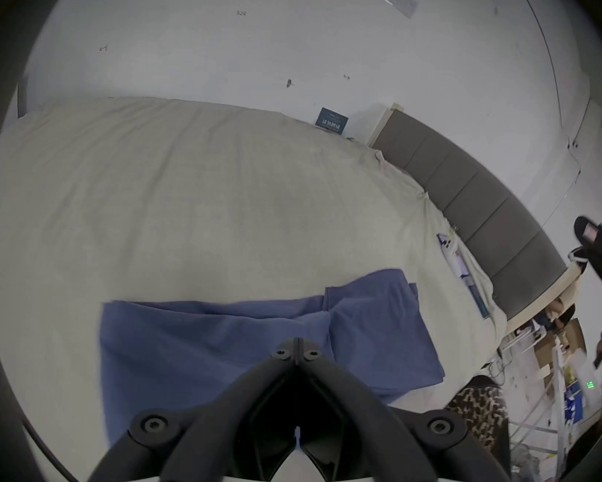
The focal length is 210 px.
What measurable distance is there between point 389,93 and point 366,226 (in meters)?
1.077

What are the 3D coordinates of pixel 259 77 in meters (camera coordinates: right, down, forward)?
(-0.194, -0.790, 0.789)

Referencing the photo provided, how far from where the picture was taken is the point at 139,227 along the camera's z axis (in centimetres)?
22.2

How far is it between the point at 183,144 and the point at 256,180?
0.670 feet

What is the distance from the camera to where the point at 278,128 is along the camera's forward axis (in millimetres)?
715

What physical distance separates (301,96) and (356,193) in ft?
2.435

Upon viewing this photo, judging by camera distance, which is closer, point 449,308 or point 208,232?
point 208,232

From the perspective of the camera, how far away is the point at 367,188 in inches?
23.63

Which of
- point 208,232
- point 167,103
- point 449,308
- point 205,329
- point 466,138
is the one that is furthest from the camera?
point 466,138

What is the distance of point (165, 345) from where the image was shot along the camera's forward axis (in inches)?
5.82

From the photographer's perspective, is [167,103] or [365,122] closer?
[167,103]

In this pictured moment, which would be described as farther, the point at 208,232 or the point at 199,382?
the point at 208,232

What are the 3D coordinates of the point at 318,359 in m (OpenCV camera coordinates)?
(0.008, 0.052, 0.082)

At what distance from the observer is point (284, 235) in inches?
12.92

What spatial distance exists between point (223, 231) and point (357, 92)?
114.3cm

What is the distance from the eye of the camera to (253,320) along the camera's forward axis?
19.8 centimetres

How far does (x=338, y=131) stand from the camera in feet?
3.674

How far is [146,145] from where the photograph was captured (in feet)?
1.113

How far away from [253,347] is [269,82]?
1.092 meters

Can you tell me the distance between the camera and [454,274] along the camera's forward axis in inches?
19.58

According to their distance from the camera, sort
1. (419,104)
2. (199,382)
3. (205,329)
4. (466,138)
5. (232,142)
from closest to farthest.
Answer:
(199,382)
(205,329)
(232,142)
(419,104)
(466,138)

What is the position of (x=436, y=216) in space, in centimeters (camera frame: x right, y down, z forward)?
(51.4, -9.6, 68.1)

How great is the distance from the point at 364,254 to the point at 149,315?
0.351m
